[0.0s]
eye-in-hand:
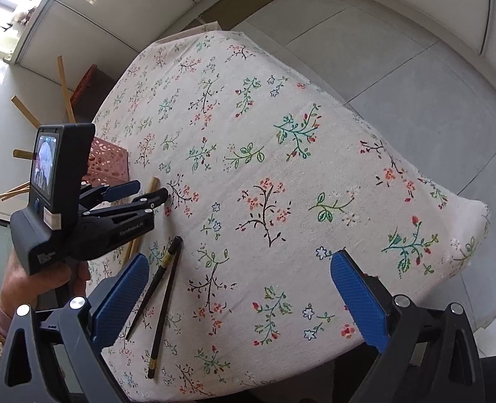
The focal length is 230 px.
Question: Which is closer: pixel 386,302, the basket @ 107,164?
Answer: pixel 386,302

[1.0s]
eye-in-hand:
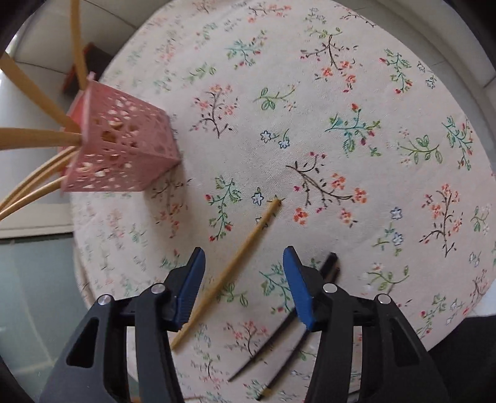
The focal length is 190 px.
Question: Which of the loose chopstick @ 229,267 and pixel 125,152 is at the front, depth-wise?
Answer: pixel 125,152

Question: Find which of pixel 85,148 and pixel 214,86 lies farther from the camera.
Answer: pixel 214,86

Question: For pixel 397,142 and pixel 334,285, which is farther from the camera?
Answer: pixel 397,142

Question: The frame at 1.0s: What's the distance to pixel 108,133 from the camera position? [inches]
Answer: 3.9 in

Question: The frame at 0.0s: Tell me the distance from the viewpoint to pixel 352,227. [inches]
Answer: 6.0 in

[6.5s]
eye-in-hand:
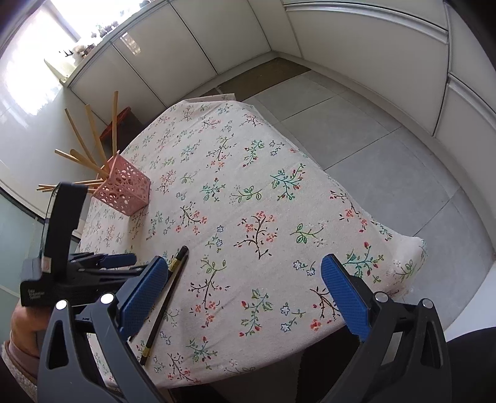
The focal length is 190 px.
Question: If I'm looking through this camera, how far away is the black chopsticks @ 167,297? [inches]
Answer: 8.7 in

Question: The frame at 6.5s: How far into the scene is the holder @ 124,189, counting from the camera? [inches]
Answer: 11.5 in

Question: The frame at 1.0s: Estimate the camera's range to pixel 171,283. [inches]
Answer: 3.2 in

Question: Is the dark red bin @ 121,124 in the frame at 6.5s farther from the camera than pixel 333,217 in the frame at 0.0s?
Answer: yes

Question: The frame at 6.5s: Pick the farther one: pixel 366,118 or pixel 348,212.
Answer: pixel 366,118

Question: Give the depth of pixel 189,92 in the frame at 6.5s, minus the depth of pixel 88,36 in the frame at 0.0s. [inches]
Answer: 15.7 in

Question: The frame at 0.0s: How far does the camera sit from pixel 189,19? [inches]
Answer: 34.8 in

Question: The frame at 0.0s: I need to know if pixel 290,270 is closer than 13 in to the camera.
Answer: yes

